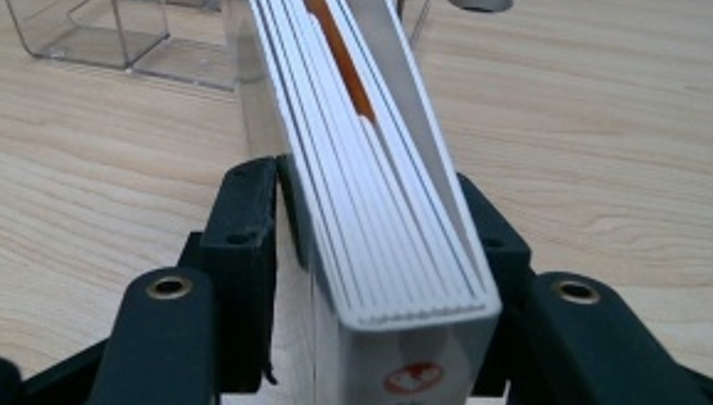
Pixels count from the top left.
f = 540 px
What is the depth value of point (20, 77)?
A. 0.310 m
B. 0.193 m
A

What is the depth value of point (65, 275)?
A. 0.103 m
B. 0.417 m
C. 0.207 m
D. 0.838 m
C

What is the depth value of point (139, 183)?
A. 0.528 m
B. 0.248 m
B

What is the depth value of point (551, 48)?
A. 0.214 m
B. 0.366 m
B

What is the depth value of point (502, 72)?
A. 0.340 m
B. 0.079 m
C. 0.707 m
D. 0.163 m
A

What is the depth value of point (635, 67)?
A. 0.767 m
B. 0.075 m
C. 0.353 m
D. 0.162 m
C

